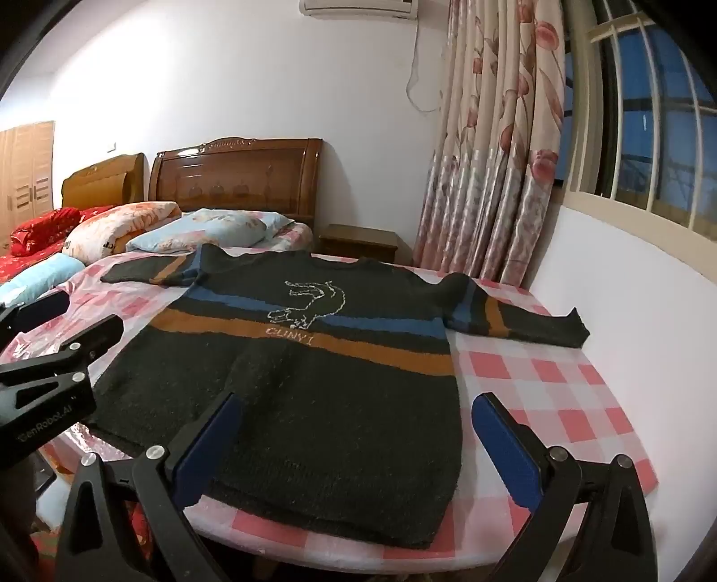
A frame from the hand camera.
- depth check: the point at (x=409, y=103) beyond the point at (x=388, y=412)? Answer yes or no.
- yes
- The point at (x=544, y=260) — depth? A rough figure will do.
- 58 cm
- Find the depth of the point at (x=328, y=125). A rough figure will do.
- 158 cm
